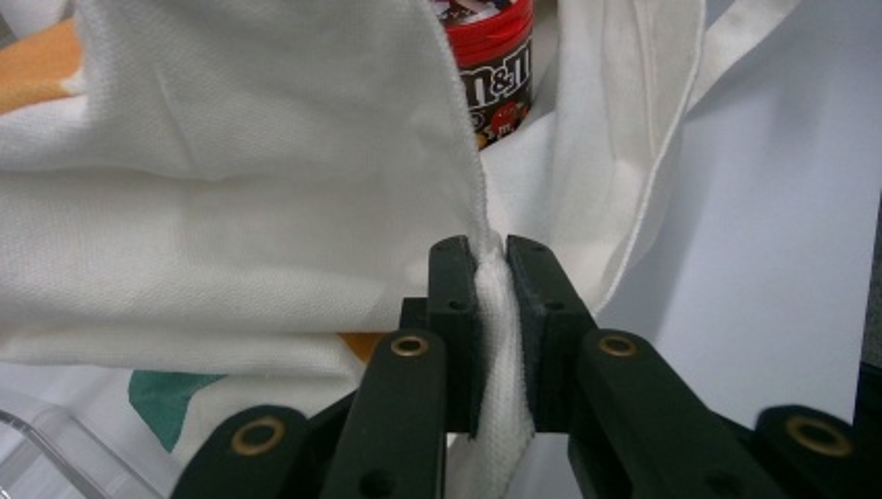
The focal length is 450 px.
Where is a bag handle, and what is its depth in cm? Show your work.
Pixel: (751, 21)
Edges: (714, 24), (745, 55)
Size in the image = √((745 - 714)² + (55 - 24)²) = 44 px
True size ≈ 2.2 cm
Distance from the camera = focal length · true size / size in the image = 450 · 2.2 / 44 = 22.5 cm
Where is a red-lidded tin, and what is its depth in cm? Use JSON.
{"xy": [487, 25], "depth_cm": 16.6}
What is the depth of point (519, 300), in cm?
8.9
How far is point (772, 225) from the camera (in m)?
0.18
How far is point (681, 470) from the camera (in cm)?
4.8
